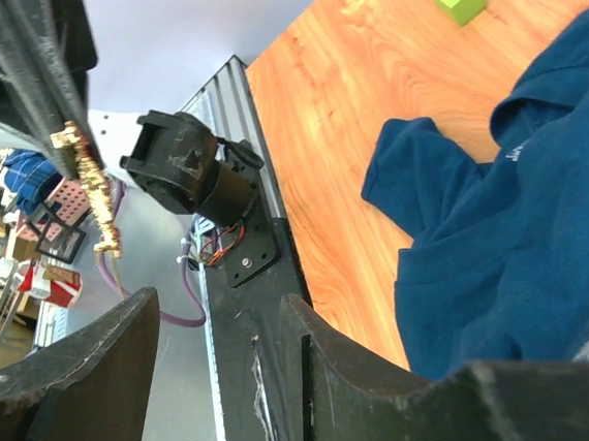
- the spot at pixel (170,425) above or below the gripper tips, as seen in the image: Below
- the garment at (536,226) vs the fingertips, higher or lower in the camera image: Higher
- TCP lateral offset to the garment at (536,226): Right: 14.8 cm
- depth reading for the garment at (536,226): 20.8 cm
